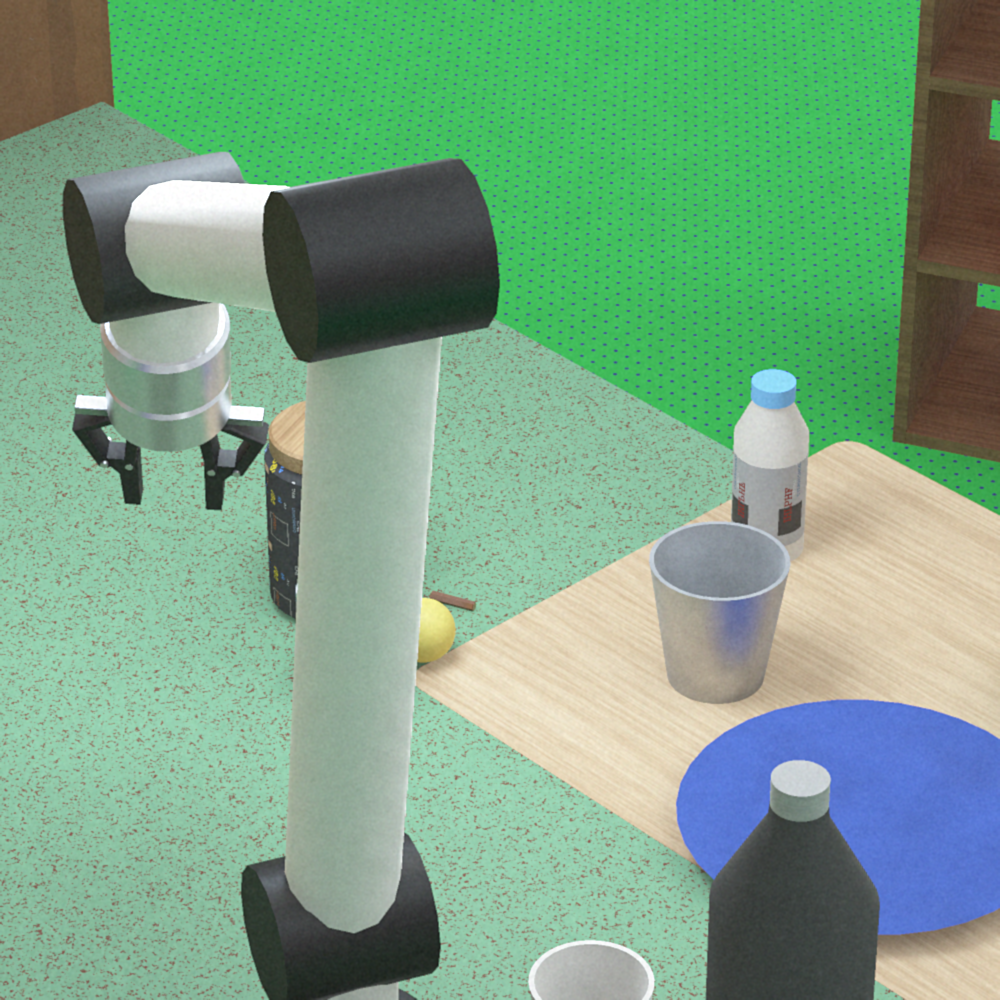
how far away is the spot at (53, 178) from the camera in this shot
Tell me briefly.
Estimated at 3.11 meters.
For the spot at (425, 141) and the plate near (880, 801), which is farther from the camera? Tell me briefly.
Farther: the spot at (425, 141)
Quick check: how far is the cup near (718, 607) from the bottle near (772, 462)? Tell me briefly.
It comes to 0.18 meters.
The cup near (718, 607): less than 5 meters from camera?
Yes.
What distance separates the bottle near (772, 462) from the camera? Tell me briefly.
It's roughly 2.60 meters from the lens.
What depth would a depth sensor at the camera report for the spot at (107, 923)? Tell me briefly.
Roughly 2.32 meters from the viewpoint.
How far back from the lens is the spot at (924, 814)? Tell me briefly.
Depth: 2.40 meters.
